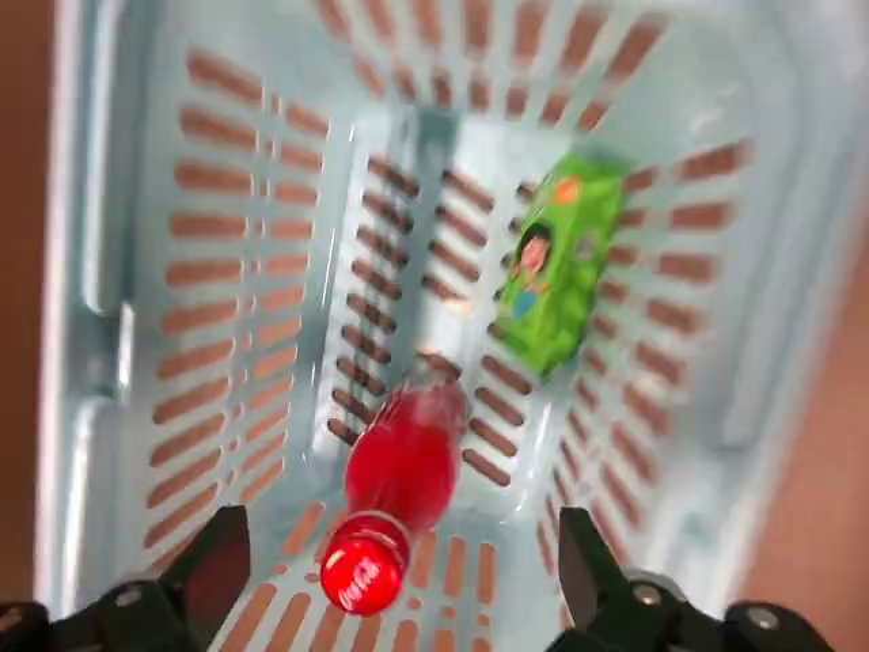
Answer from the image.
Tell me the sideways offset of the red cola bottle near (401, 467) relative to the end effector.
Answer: Left: 0.2 inches
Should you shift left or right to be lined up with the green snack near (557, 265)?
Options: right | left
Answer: right
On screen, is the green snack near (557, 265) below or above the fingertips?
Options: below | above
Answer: above
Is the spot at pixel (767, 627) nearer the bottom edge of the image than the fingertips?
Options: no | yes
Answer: yes
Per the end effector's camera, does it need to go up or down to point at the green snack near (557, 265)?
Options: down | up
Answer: up
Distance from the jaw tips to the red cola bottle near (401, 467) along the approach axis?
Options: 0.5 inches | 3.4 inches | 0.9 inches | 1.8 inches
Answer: 1.8 inches
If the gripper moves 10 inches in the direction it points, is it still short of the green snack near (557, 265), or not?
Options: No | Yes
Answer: No
